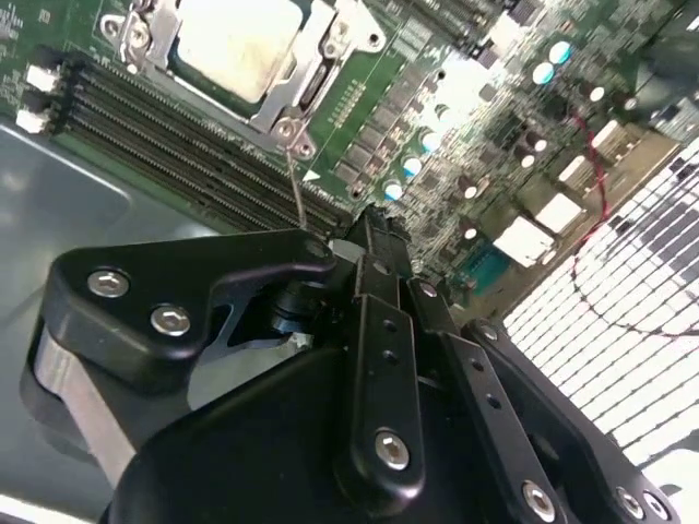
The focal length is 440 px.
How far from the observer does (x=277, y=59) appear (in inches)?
6.98

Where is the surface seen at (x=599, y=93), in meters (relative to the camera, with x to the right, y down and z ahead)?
(0.103, -0.068, 0.176)

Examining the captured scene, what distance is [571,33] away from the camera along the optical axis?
17.5 centimetres

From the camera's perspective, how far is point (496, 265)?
220mm

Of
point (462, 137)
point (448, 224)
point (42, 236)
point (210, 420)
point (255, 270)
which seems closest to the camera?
point (210, 420)

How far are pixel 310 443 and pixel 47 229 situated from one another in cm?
15.6

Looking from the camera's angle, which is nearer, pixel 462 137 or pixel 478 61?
pixel 478 61

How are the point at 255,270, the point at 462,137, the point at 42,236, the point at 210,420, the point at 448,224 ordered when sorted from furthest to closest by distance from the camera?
the point at 448,224
the point at 462,137
the point at 42,236
the point at 255,270
the point at 210,420

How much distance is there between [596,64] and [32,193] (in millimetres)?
241

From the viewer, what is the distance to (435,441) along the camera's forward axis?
3.00 inches

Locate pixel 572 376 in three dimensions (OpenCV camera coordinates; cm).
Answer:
(8.1, 4.2, 15.5)

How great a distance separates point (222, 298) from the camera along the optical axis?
0.284 ft

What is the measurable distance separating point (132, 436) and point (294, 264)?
0.164 ft

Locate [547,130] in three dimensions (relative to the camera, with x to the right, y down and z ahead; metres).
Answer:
(0.090, -0.058, 0.194)

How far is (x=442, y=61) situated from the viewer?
7.16 inches

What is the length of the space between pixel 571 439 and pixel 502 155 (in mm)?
143

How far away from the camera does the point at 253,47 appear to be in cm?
17.4

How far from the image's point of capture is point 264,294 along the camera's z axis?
0.349 feet

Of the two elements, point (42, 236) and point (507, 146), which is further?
point (507, 146)

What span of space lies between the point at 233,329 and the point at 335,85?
129 mm

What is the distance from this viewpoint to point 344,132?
0.650 feet

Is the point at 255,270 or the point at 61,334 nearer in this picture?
the point at 61,334

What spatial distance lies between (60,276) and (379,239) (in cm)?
9.4
